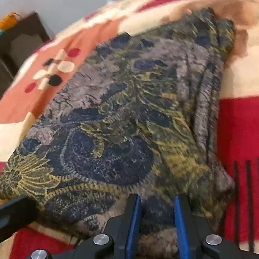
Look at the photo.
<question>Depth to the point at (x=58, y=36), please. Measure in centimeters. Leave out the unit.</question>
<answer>58.0</answer>
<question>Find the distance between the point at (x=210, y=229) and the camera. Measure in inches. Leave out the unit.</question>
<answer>3.1</answer>
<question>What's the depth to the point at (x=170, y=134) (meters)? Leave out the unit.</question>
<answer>0.131</answer>
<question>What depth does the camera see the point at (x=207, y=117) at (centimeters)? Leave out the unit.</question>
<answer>13.7</answer>
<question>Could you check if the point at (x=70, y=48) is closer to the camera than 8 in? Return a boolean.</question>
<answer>false</answer>
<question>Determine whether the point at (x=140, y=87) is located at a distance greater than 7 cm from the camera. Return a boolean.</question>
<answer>true</answer>
